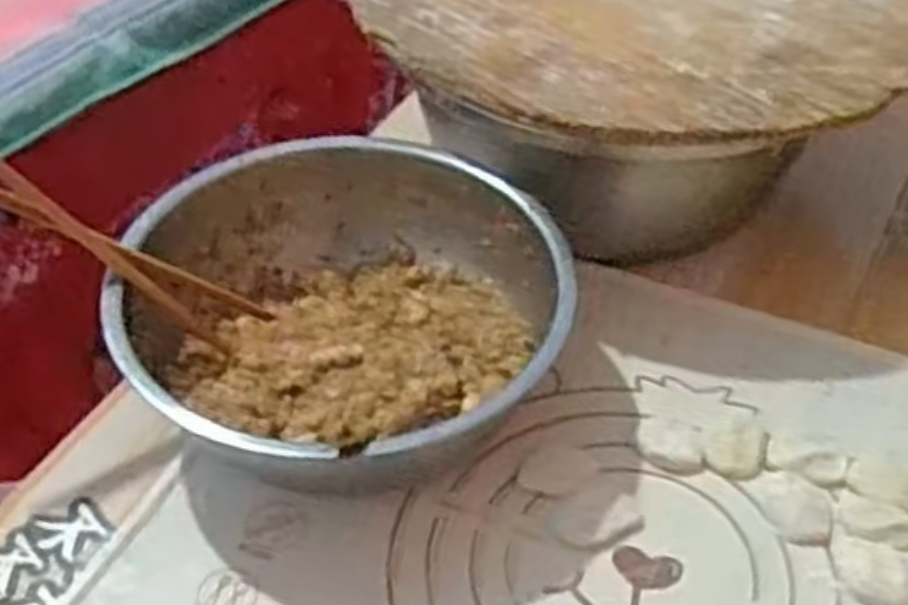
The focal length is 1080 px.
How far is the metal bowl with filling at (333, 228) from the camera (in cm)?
57.3
